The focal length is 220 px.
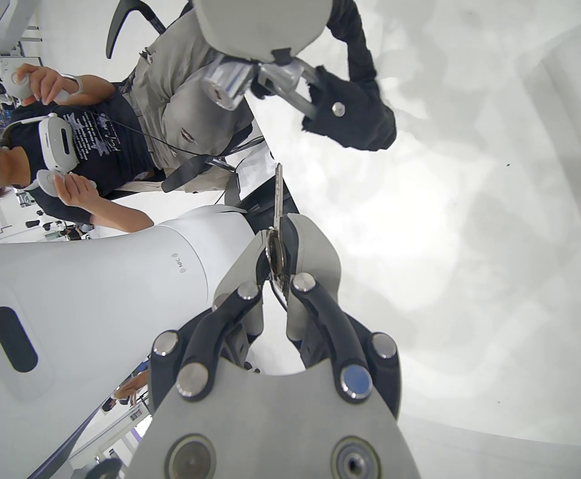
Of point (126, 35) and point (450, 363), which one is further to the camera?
point (126, 35)

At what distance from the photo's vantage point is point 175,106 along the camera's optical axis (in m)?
0.636

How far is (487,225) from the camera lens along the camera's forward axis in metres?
0.257

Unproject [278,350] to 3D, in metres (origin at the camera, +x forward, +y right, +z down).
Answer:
(2.018, -0.044, 1.120)

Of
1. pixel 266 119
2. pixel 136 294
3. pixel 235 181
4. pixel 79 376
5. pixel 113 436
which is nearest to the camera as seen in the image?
pixel 79 376

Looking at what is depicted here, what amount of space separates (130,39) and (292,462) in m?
2.723

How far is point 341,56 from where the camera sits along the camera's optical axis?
0.962 feet

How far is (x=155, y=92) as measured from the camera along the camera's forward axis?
2.178ft

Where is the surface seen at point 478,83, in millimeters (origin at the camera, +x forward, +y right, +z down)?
(216, 217, -164)

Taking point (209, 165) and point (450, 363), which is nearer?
point (450, 363)

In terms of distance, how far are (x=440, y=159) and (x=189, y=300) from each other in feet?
1.491

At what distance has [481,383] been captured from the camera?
0.320 m

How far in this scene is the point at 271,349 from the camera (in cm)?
208.3

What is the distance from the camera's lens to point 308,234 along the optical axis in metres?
0.091

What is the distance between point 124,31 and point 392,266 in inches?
109.04

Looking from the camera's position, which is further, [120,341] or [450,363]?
[450,363]

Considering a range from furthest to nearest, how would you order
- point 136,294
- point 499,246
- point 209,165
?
1. point 209,165
2. point 136,294
3. point 499,246

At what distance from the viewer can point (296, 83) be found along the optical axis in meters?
0.099

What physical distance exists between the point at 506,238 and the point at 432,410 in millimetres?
378

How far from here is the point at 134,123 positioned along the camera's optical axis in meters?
0.679

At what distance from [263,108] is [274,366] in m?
2.368

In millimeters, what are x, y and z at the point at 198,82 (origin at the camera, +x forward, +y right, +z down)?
(582, -232, -413)

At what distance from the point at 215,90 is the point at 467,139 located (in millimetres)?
293
